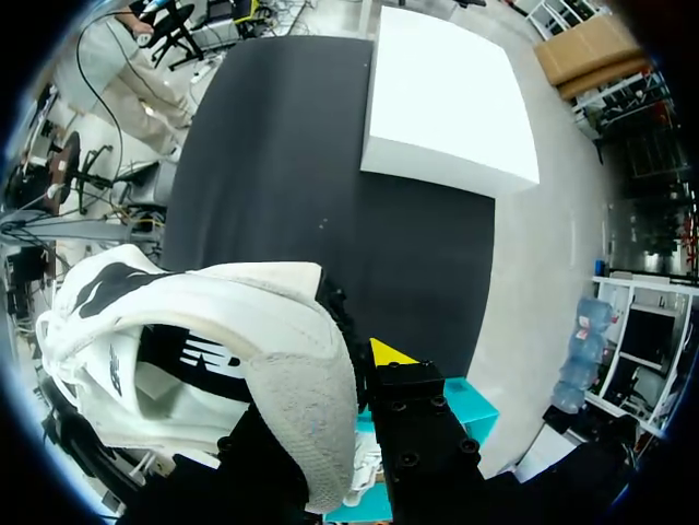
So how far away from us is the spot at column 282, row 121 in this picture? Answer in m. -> 0.393 m
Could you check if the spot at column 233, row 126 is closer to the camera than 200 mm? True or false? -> False
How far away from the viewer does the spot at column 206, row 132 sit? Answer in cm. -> 38.0 cm
